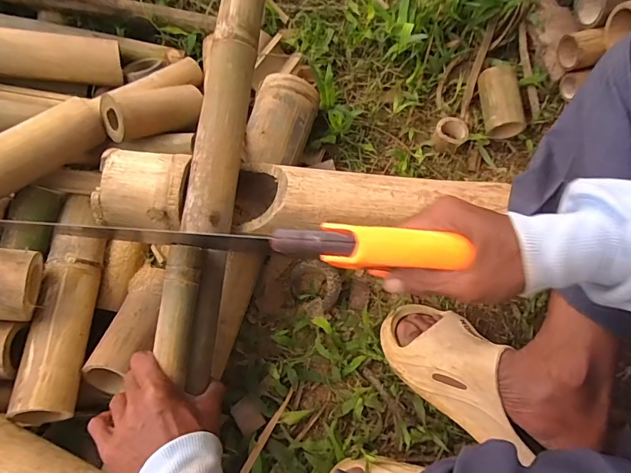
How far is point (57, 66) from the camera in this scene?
58.4 cm

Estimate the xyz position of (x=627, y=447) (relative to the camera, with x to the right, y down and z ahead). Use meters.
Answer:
(0.269, 0.182, 0.368)

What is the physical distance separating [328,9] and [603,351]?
0.648 metres

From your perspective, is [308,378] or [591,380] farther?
[308,378]

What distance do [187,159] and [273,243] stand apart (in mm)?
199

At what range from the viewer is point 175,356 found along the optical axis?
406 mm

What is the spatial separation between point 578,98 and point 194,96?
1.529ft

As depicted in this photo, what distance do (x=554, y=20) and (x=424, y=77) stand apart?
8.44 inches

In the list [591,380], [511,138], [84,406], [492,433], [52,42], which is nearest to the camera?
[591,380]

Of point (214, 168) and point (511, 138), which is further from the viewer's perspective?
point (511, 138)

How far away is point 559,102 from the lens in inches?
25.95

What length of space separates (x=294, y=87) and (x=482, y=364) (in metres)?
0.432

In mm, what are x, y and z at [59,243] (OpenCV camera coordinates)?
(-311, 8, 518)

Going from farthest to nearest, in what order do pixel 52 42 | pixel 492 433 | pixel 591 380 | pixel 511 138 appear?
1. pixel 511 138
2. pixel 52 42
3. pixel 492 433
4. pixel 591 380

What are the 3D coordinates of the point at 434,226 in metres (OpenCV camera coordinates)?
(0.085, -0.007, 0.305)

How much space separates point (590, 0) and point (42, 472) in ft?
2.884

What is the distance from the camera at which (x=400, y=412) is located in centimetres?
53.7

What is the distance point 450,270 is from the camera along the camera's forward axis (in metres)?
0.301

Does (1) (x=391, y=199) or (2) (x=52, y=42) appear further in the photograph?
(2) (x=52, y=42)

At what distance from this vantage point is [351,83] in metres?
0.711

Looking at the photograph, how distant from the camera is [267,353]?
56.7 cm

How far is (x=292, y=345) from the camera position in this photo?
567 mm

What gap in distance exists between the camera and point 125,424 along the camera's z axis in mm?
373
